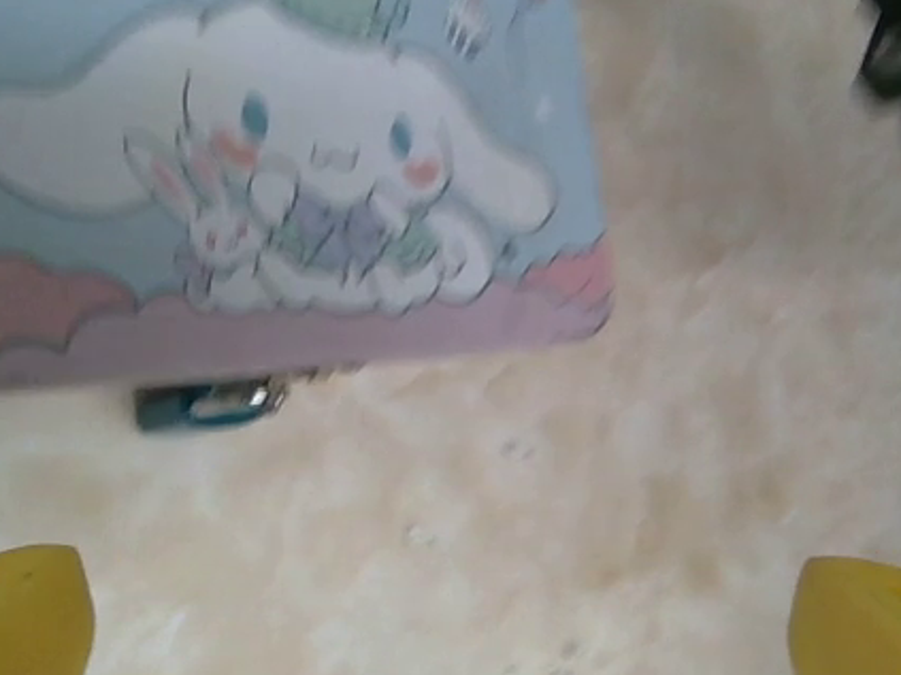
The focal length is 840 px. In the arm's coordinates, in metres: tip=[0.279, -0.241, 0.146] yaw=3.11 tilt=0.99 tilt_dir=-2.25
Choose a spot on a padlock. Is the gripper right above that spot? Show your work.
Padlock: at (207, 401)
Going straight down, the gripper lands at: (44, 555)
Gap right in the picture ~ 0.023 m
Gap up in the picture ~ 0.034 m
Picture right, in the arm's axes = (cos(yaw), sin(yaw)) = (cos(3.11), sin(3.11)) = (-1.000, 0.032)
Picture up, in the arm's axes = (-sin(yaw), cos(yaw)) = (-0.032, -1.000)
Move = gap right * picture right + gap up * picture up = 0.023 * (-1.000, 0.032) + 0.034 * (-0.032, -1.000) = (-0.024, -0.033) m
Target = tip + move = (0.279, -0.241) + (-0.024, -0.033) = (0.255, -0.274) m
Distance to move = sqrt((-0.024)**2 + (-0.033)**2) = 0.041 m
Lined up (within 0.02 m)? 0.041 >= 0.02, so no
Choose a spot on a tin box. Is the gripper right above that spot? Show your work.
Tin box: at (90, 280)
Going straight down, the gripper lands at: (44, 555)
Gap right in the picture ~ -0.023 m (as if seen from straight overhead; perspective puts the point's pixel right of the landing spot)
Gap up in the picture ~ 0.043 m
Picture right, in the arm's axes = (cos(yaw), sin(yaw)) = (cos(3.11), sin(3.11)) = (-1.000, 0.032)
Picture up, in the arm's axes = (-sin(yaw), cos(yaw)) = (-0.032, -1.000)
Move = gap right * picture right + gap up * picture up = -0.023 * (-1.000, 0.032) + 0.043 * (-0.032, -1.000) = (0.022, -0.044) m
Target = tip + move = (0.279, -0.241) + (0.022, -0.044) = (0.301, -0.285) m
Distance to move = sqrt(0.022**2 + (-0.044)**2) = 0.049 m
Lined up (within 0.02 m)? 0.049 >= 0.02, so no
